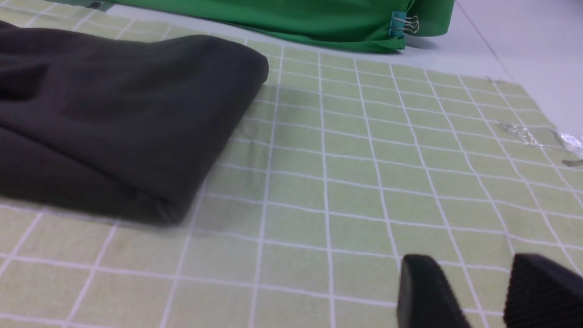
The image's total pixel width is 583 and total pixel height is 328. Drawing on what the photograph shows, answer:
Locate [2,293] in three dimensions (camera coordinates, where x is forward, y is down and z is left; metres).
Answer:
(0.255, 0.071, 0.157)

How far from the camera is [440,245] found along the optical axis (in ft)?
1.116

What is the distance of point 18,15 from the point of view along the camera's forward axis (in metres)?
0.541

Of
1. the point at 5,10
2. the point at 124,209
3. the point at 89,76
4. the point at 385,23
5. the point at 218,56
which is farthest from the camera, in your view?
the point at 385,23

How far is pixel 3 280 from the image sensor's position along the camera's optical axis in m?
0.262

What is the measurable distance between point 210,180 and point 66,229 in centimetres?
10.5

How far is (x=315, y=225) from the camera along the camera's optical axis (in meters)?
0.338

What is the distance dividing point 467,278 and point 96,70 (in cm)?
32.2

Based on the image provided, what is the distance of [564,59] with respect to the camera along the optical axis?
2.533ft

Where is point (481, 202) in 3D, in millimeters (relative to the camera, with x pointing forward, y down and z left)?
(395, 34, -166)

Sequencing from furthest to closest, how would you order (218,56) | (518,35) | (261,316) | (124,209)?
(518,35), (218,56), (124,209), (261,316)

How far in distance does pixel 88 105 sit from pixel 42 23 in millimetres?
263

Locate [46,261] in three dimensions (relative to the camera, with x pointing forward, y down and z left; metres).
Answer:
(0.276, 0.058, 0.144)

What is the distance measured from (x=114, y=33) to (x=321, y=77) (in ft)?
0.810

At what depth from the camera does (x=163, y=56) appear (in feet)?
1.331

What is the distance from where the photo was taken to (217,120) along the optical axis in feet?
1.207

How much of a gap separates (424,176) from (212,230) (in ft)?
0.659

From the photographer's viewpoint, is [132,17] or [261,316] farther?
[132,17]

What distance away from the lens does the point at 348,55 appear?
623 mm

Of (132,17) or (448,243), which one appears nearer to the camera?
(448,243)

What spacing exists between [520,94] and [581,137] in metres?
0.104

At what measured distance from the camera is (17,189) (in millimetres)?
312

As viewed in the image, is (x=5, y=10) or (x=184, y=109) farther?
(x=5, y=10)
